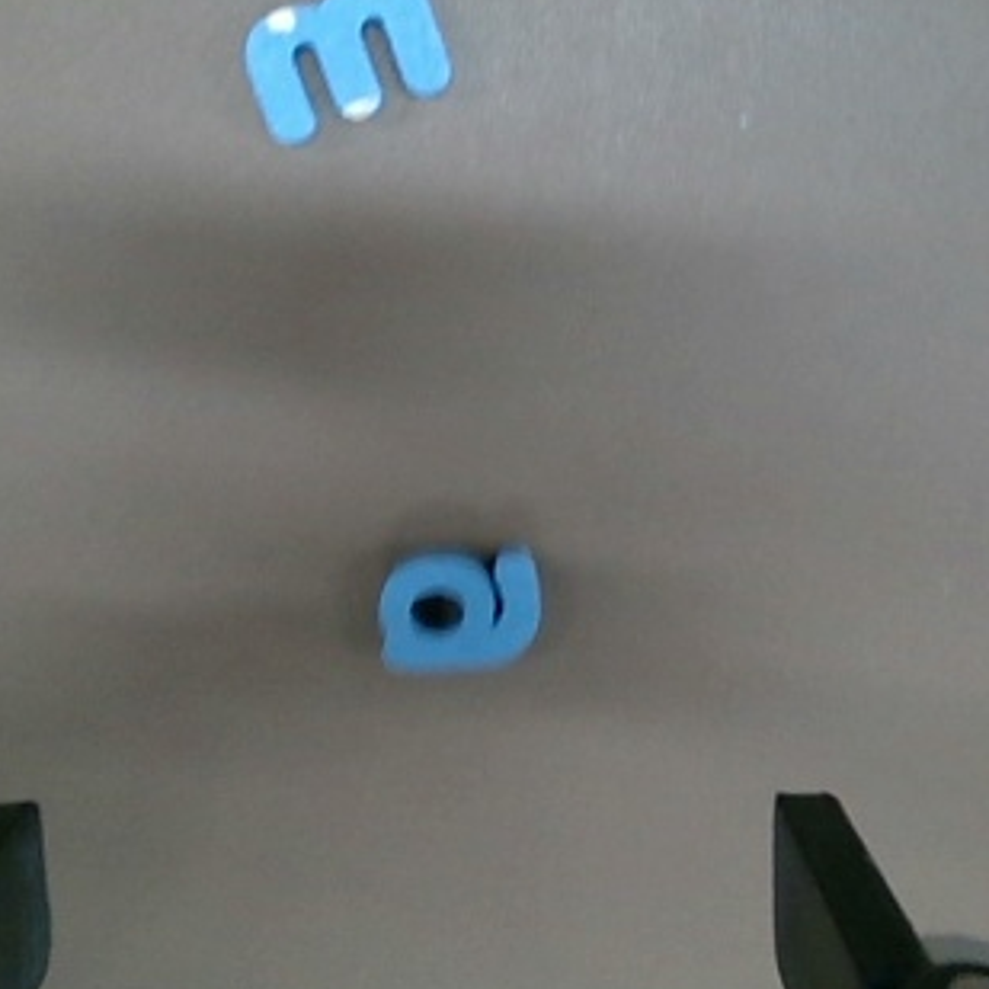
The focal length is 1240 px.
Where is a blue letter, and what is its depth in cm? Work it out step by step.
Position in the image: (331, 27)
Endpoints: (326, 1), (367, 115)
Apparent size = sqrt((367 - 326)**2 + (115 - 1)**2) = 121 px
Actual size ~ 2.2 cm
Distance from the camera = focal length * actual size / apparent size = 1240 * 2.2 / 121 = 22.5 cm
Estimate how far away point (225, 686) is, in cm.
26.3
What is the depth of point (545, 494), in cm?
25.6
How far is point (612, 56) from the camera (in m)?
0.24
